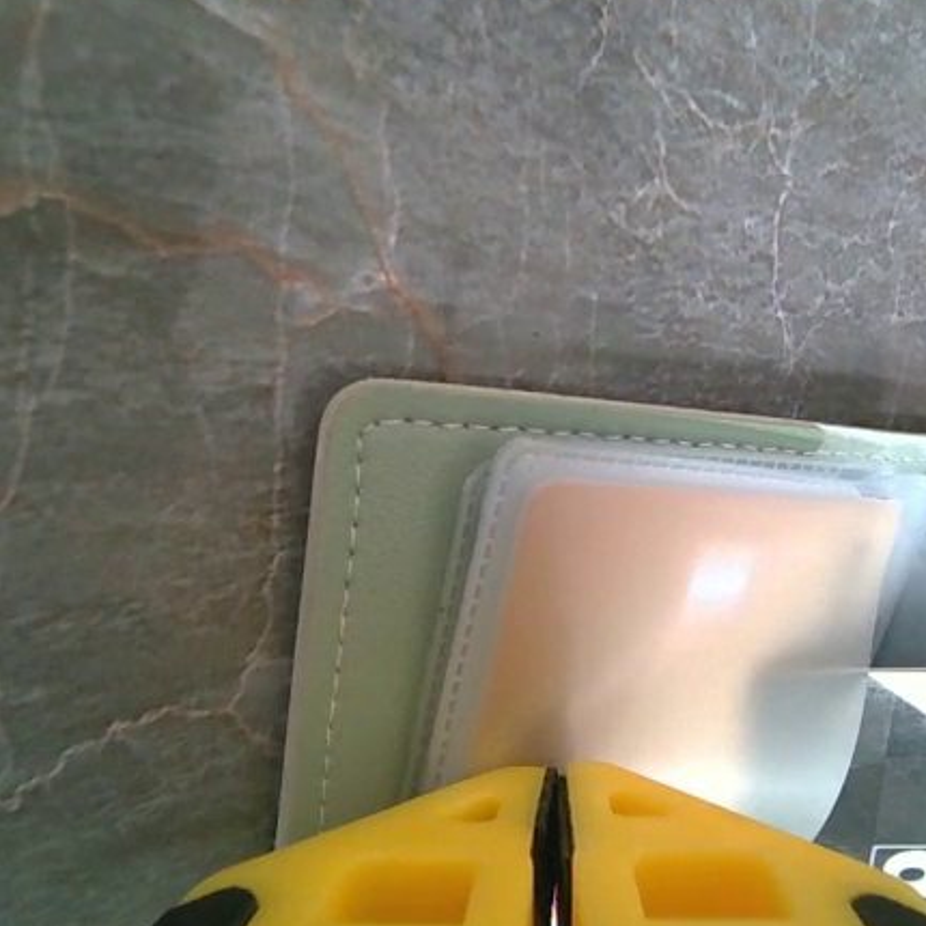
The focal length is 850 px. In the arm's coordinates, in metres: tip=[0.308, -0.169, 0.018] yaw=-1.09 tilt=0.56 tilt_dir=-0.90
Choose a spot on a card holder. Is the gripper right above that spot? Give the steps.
Card holder: at (345, 619)
Going straight down, the gripper lands at: (510, 758)
Gap right in the image ≈ -0.019 m
Gap up in the image ≈ 0.024 m
Image right, in the arm's axes = (cos(yaw), sin(yaw)) = (cos(-1.09), sin(-1.09)) = (0.462, -0.887)
Image up, in the arm's axes = (-sin(yaw), cos(yaw)) = (0.887, 0.462)
Move = gap right × image right + gap up × image up = -0.019 × (0.462, -0.887) + 0.024 × (0.887, 0.462) = (0.013, 0.028) m
New position = tip + move = (0.308, -0.169) + (0.013, 0.028) = (0.321, -0.141) m
Distance to move = √(0.013² + 0.028²) = 0.031 m
Lined up (within 0.02 m)? 0.031 ≥ 0.02, so no
